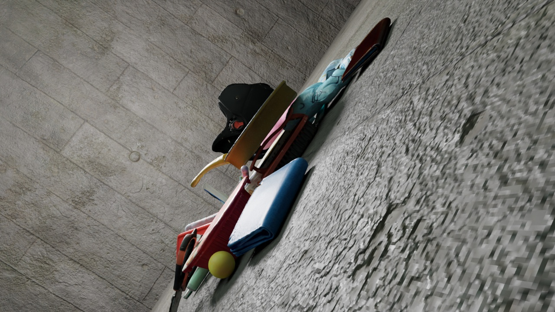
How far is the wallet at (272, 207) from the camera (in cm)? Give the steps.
Opposite edges: (291, 160), (241, 255)
Real span parallel to the image plane ~ 14.7 cm
Span in pixels = sqrt((291 - 241)**2 + (255 - 160)**2) = 107 px
Focal length ~ 400 px
Depth = focal length * real span / span in pixels = 400 * 14.7 / 107 = 55.0 cm
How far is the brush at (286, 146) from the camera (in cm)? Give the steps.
Opposite edges: (307, 116), (260, 178)
Real span parallel to the image plane ~ 14.5 cm
Span in pixels = sqrt((307 - 260)**2 + (178 - 116)**2) = 78 px
Depth = focal length * real span / span in pixels = 400 * 14.5 / 78 = 74.4 cm
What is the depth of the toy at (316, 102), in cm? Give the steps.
Opposite edges: (286, 125), (345, 70)
Real span parallel to the image plane ~ 16.1 cm
Span in pixels = sqrt((345 - 286)**2 + (125 - 70)**2) = 81 px
Depth = focal length * real span / span in pixels = 400 * 16.1 / 81 = 79.5 cm
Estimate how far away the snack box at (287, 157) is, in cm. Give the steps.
Opposite edges: (245, 189), (312, 123)
Real span parallel to the image plane ~ 21.0 cm
Span in pixels = sqrt((312 - 245)**2 + (189 - 123)**2) = 94 px
Depth = focal length * real span / span in pixels = 400 * 21.0 / 94 = 89.4 cm
